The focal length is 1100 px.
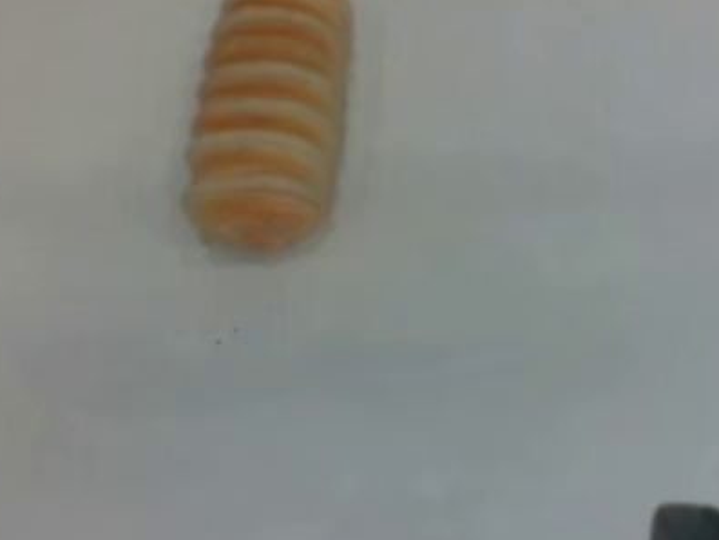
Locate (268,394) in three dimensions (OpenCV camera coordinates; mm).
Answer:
(-37, 51, 450)

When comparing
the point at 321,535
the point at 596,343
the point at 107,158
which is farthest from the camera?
the point at 107,158

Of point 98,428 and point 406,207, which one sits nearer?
point 98,428

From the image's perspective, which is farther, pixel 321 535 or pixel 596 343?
pixel 596 343

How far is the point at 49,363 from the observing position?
0.460 metres

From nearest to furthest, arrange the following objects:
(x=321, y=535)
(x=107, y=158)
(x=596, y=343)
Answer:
(x=321, y=535), (x=596, y=343), (x=107, y=158)

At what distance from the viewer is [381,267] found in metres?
0.478

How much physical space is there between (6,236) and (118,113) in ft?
0.256

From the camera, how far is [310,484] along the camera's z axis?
43.1 centimetres

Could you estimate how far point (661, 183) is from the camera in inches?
19.48

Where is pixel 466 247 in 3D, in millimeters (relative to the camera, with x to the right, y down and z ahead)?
(47, -10, 482)

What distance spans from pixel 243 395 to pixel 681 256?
198 mm

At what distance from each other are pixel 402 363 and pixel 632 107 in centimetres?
16.9

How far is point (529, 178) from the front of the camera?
49.8cm

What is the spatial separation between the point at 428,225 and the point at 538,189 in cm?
5.4

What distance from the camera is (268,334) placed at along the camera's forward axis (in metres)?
0.464

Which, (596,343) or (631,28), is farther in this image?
(631,28)

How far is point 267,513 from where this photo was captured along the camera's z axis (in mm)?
426

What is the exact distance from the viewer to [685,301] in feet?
1.529

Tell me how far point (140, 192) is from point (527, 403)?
7.72 inches

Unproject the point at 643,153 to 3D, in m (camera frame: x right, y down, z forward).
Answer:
(0.130, -0.053, 0.503)

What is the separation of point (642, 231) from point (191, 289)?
19.8 cm

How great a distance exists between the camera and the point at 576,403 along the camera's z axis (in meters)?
0.446
